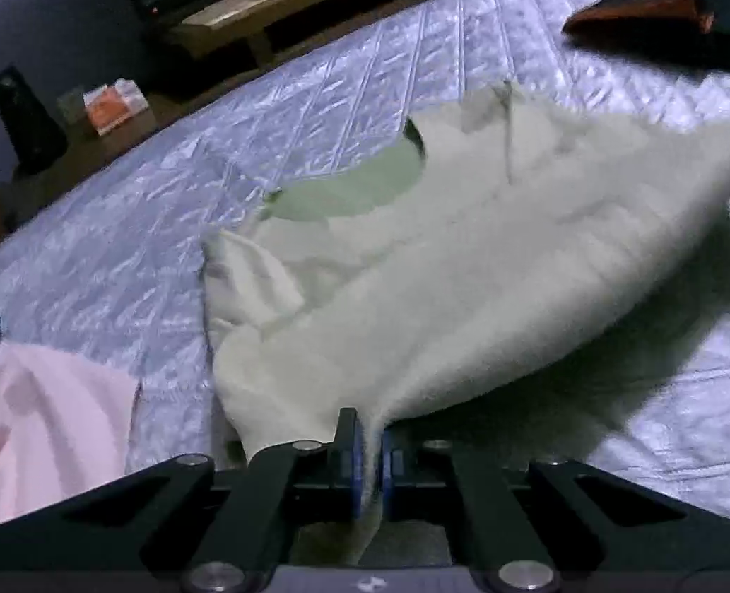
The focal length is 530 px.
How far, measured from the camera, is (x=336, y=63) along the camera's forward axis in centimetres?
58.1

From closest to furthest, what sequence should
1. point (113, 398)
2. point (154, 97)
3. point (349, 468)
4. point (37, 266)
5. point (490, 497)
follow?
point (490, 497), point (349, 468), point (113, 398), point (37, 266), point (154, 97)

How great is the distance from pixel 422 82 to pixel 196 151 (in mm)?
239

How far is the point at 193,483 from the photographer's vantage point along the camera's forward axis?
8.5 centimetres

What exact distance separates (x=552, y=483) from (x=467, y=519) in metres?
0.019

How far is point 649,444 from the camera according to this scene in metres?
0.202

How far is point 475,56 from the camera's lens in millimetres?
517

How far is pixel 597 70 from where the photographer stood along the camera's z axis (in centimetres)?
44.6

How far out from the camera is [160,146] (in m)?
0.539

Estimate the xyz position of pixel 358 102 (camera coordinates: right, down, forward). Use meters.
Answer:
(-0.007, -0.190, 0.495)

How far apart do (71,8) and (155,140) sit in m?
0.905

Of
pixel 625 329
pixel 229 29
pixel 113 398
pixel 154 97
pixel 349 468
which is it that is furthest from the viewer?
pixel 154 97

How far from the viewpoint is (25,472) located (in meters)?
0.262

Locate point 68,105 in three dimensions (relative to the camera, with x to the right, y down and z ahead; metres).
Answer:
(-0.783, -0.504, 1.168)

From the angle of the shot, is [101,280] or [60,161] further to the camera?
[60,161]

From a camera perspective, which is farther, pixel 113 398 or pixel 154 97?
pixel 154 97

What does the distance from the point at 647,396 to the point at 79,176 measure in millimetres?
1045

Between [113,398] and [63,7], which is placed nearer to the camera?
[113,398]

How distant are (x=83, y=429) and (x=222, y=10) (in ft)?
3.290

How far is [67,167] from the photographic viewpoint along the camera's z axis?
38.88 inches

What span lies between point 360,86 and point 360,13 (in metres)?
0.752

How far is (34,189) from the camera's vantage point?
0.979 meters

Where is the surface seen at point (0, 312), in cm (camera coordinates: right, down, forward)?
(-34.6, 1.4, 41.3)
